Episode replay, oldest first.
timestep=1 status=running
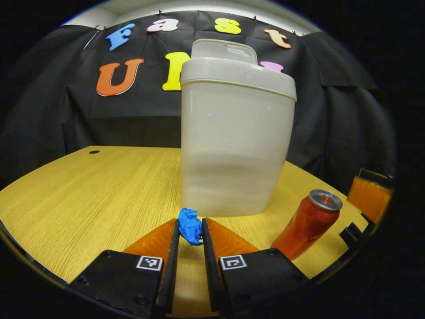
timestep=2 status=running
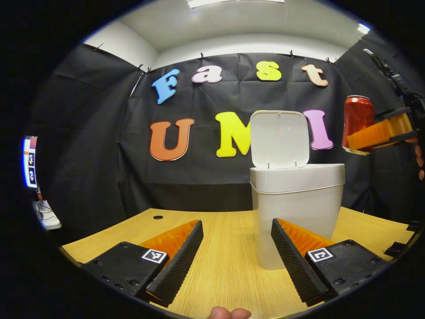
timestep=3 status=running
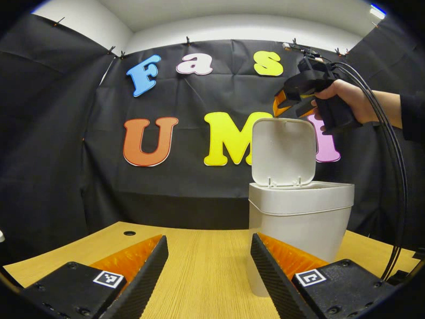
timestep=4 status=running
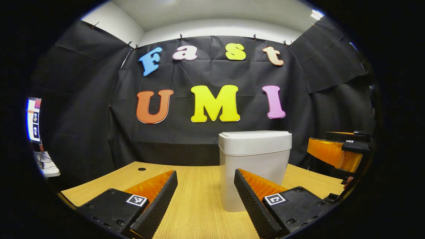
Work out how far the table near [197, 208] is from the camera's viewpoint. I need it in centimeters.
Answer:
~27.3 cm
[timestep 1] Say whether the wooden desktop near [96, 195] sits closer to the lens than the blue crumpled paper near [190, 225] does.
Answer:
no
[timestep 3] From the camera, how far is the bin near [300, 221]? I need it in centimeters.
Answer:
~21.7 cm
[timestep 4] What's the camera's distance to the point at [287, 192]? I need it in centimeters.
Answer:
~6.3 cm
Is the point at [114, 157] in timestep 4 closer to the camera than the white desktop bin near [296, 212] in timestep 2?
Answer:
no
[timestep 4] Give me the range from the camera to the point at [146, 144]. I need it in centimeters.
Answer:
~71.0 cm
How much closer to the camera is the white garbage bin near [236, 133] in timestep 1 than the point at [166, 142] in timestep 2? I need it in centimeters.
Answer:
63.4 cm
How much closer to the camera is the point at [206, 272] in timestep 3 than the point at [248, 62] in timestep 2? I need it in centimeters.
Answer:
42.6 cm
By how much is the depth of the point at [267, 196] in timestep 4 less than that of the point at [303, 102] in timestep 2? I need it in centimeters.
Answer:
63.2 cm
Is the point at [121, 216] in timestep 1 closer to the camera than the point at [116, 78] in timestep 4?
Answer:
yes
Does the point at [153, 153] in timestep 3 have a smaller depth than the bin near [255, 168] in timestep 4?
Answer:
no
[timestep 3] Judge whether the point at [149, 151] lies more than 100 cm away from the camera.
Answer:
no
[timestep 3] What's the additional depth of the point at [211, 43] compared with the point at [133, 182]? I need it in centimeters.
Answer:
~12.0 cm
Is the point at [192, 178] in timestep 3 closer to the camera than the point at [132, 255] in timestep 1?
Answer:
no
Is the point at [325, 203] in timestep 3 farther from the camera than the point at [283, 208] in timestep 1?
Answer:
no
